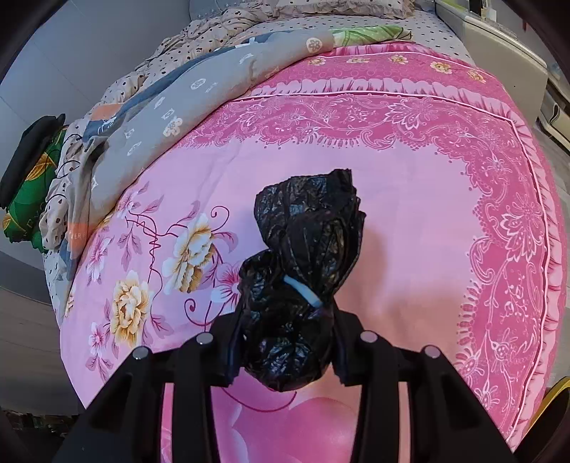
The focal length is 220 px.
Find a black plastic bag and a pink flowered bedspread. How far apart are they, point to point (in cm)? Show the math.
Black plastic bag: pixel (309, 219), depth ≈ 11.1 cm
Pink flowered bedspread: pixel (460, 267), depth ≈ 14.7 cm
Difference across the image ≈ 14.7 cm
Depth difference = 14.7 − 11.1 = 3.6 cm
Distance = √(difference across the image² + depth difference²) = √(14.7² + 3.6²) = 15.1 cm
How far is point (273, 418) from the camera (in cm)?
15.3
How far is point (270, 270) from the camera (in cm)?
10.5
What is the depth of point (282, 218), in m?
0.12
